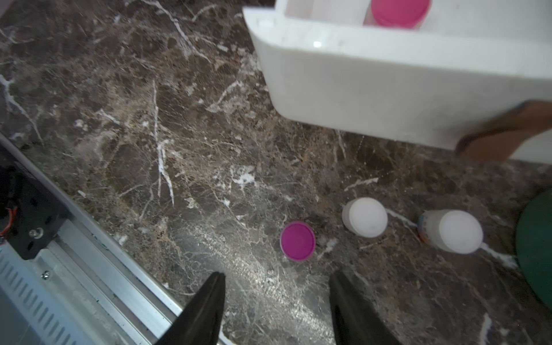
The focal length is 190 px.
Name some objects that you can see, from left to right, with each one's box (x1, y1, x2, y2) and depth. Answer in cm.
- white plastic bin: [244, 0, 552, 163], 7.3 cm
- magenta bottle cap: [280, 221, 316, 261], 17.8 cm
- white capped bottle: [342, 198, 388, 237], 17.2 cm
- magenta bottle cap: [370, 0, 431, 28], 11.2 cm
- white capped bottle: [418, 210, 483, 254], 16.1 cm

